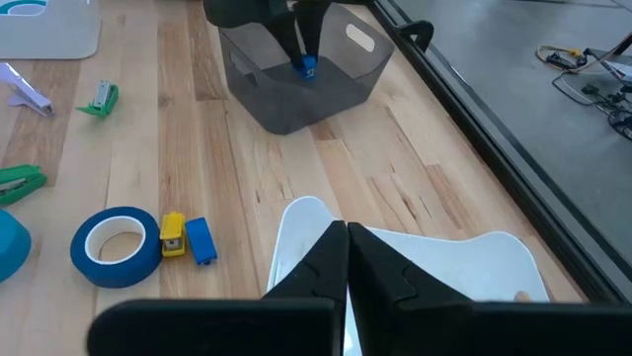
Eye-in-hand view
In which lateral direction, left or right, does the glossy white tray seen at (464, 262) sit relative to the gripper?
right
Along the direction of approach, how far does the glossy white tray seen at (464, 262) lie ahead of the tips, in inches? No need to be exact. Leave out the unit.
6
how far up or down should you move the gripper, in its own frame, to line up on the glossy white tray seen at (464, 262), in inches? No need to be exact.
down 4
